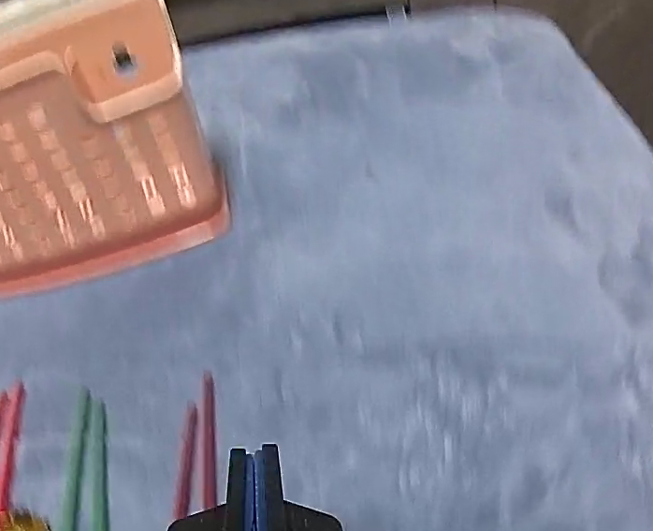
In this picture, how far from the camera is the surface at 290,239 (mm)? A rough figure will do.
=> 342 mm
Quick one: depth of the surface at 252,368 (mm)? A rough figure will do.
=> 286 mm
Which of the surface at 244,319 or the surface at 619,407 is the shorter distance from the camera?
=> the surface at 619,407
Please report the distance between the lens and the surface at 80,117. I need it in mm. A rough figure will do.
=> 273 mm
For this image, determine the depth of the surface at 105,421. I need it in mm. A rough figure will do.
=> 274 mm
